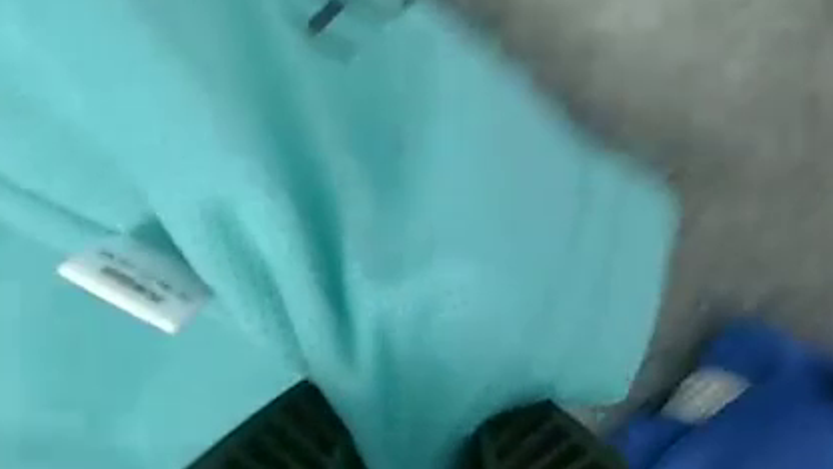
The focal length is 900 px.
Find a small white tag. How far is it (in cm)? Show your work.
Pixel: (711, 389)
Edge pixels: (674, 416), (732, 372)
Apparent size = sqrt((732 - 674)**2 + (416 - 372)**2) = 73 px
True size ~ 1.7 cm
Depth = focal length * true size / apparent size = 900 * 1.7 / 73 = 21.0 cm
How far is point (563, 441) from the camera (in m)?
0.11
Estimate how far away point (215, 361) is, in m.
0.18
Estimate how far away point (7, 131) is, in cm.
16.5
